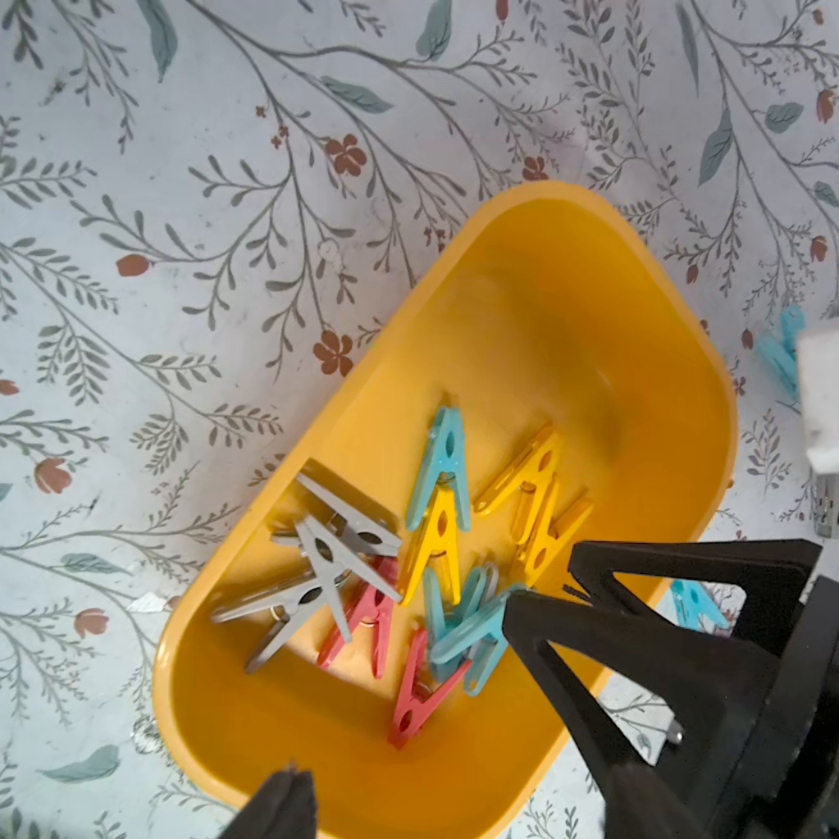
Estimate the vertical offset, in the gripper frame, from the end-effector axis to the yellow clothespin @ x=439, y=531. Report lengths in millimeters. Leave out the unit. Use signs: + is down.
44
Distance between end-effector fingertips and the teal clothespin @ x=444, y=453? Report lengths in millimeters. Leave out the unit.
165
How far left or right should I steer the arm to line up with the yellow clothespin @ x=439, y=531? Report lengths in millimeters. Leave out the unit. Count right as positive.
-16
